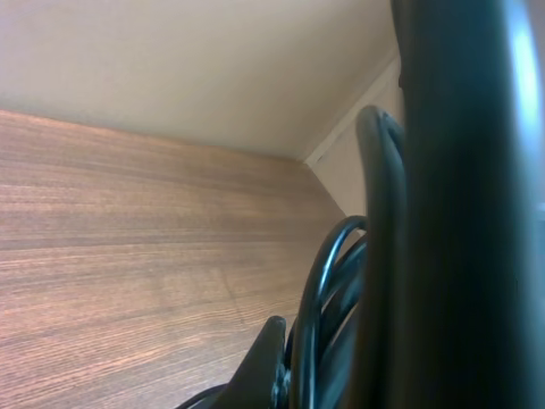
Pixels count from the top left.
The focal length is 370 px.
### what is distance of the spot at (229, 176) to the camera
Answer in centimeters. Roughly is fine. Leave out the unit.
74

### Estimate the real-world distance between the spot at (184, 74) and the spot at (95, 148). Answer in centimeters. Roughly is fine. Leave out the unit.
19

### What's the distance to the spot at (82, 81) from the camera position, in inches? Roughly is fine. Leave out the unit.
22

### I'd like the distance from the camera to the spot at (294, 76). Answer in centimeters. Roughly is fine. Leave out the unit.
77

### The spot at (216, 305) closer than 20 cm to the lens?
No

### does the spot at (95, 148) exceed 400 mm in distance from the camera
Yes

